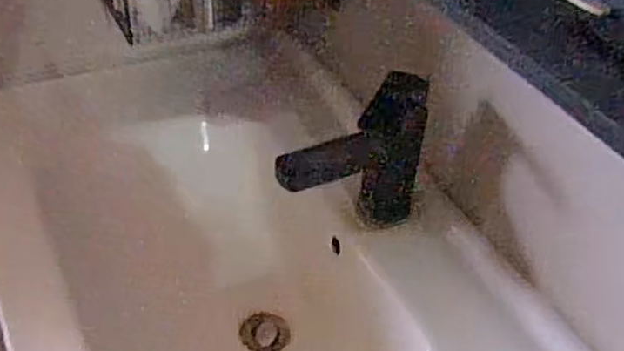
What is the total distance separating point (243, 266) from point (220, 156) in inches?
6.03

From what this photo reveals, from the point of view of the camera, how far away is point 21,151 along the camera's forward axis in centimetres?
87.2

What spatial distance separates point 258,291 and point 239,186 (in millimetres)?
144

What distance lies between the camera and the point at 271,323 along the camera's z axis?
32.07 inches

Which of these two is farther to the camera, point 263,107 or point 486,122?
point 263,107

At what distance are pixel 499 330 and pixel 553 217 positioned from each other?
0.120 meters

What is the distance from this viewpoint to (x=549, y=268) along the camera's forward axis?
0.644 metres

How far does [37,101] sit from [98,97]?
75 millimetres

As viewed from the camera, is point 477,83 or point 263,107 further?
point 263,107

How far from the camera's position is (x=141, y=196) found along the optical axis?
2.994 ft

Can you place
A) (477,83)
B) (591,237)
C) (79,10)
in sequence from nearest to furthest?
(591,237), (477,83), (79,10)

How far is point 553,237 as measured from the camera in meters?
0.640

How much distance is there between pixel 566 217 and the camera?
0.627 m

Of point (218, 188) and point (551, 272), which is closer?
point (551, 272)

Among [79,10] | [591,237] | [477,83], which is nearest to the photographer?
[591,237]

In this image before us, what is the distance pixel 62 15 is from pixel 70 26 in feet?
0.051

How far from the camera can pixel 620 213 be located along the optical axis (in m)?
0.607

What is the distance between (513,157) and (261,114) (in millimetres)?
377

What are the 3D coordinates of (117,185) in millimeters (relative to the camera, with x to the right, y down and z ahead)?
(-260, 14, 911)

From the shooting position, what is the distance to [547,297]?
0.651 metres

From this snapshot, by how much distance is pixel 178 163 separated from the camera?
92.1 centimetres

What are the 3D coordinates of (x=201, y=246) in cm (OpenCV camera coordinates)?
(-14.7, 9.4, 89.8)

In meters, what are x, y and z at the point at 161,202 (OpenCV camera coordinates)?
(-0.201, 0.037, 0.912)
